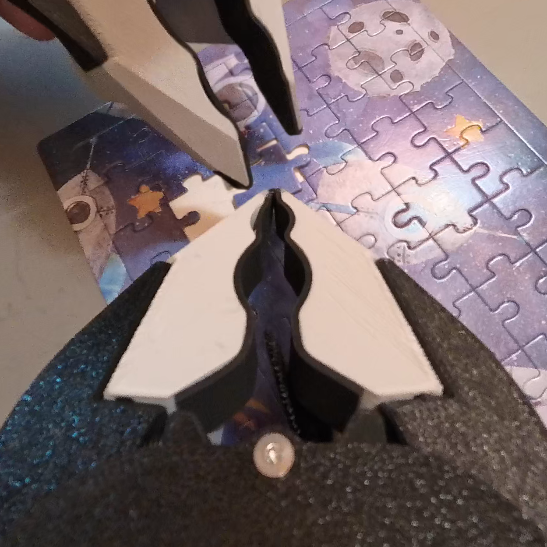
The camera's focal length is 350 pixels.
1. Estimate how far from the lens the surface at (334, 188) is. (Unit: mm)
about 163 millimetres
2. Please verify whether the lens is less than 100 millimetres from the surface at (25, 333). Reply YES or NO.
NO
3. Depth of the surface at (76, 89) from the viewer in mm?
about 187 millimetres
4. Camera-to-surface at (328, 68) range in mm?
about 173 millimetres
5. How far away does the surface at (478, 39) sit from the point where this was shot in mm?
about 166 millimetres
